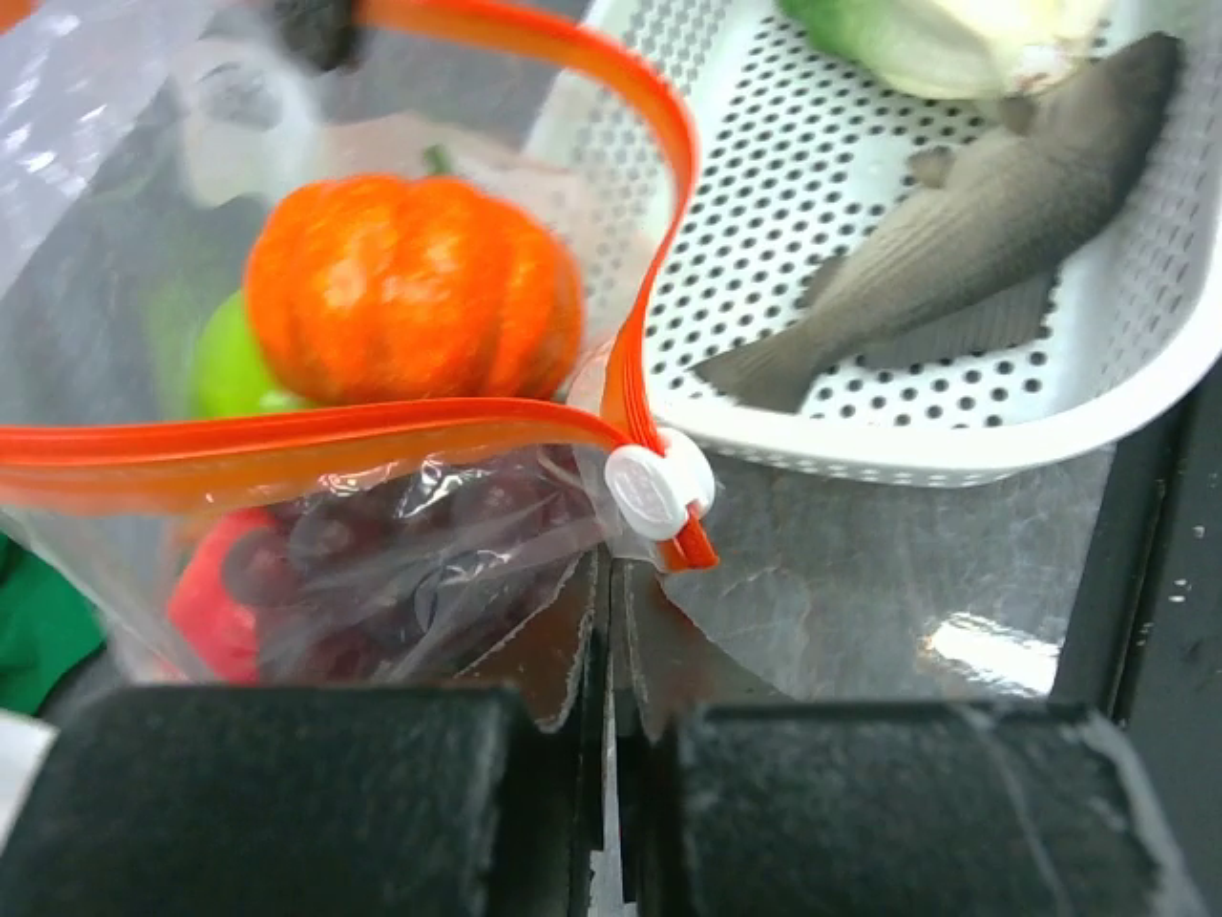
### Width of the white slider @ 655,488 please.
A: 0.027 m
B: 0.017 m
B

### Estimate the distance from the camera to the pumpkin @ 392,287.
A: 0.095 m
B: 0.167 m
B

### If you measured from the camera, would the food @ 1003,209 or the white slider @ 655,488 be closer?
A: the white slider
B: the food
A

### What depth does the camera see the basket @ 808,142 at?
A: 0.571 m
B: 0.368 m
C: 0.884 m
B

